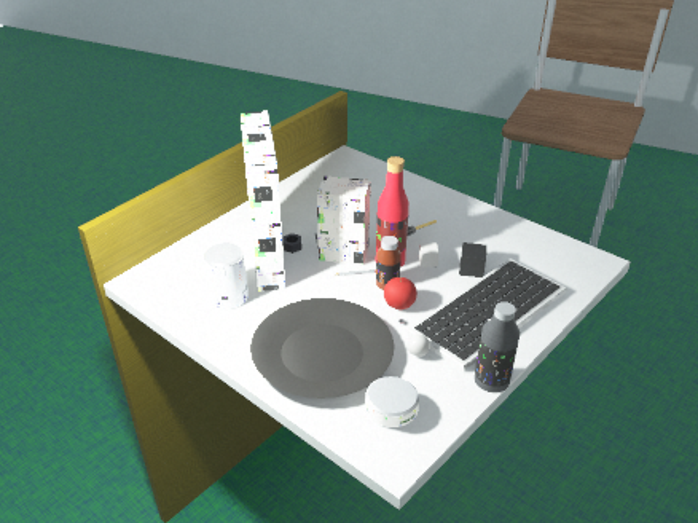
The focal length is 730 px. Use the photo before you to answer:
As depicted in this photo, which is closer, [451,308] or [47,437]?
[451,308]

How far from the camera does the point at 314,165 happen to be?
180.9 centimetres

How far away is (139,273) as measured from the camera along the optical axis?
1.469m

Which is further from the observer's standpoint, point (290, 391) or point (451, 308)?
point (451, 308)

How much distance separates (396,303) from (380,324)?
5.7 centimetres

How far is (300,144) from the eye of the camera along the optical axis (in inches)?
68.88

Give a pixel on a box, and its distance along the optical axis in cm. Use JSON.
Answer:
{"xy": [343, 219], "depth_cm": 143.2}

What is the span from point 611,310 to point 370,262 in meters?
1.475

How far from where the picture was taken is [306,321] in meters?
1.347

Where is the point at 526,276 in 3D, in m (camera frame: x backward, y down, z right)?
(-1.439, 0.030, 0.339)

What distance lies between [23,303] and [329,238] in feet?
5.622

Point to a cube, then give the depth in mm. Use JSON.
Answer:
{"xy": [472, 260], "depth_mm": 1441}

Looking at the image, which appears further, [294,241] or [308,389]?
[294,241]

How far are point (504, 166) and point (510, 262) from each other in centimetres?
143.7

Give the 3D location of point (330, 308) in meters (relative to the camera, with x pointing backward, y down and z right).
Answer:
(-1.364, 0.088, -0.034)

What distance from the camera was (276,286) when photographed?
1423 millimetres

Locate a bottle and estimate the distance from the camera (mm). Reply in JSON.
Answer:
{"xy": [498, 349], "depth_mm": 1164}

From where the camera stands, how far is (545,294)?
139.8 cm

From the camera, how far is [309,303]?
1.368 metres

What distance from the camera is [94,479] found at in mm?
2061
